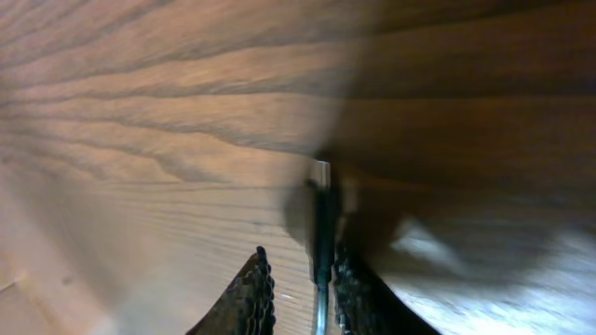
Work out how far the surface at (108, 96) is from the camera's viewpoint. Close to 5.2 inches.
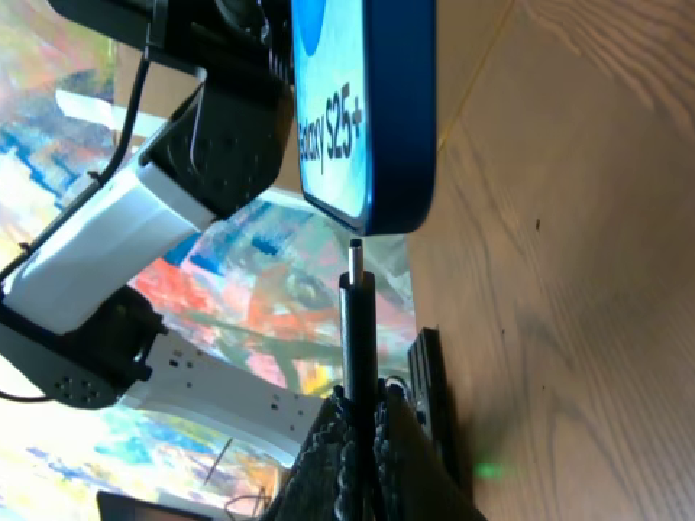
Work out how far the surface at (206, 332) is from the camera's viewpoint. Close to 48.9 inches.
